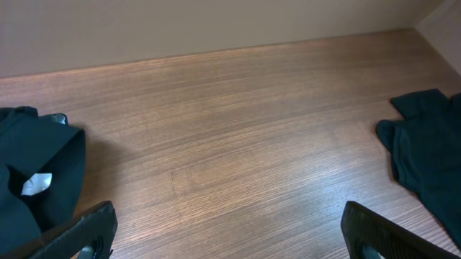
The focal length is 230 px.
- To get my fingers lined up with the white tag at pixel 37,183, which way and how far do I move sideways?
Options: 25cm to the left | 25cm to the right
- 25cm to the left
- How much more must the gripper move forward for its fingers to be level with the white tag at pixel 37,183?
Options: 17cm | 28cm
- 17cm
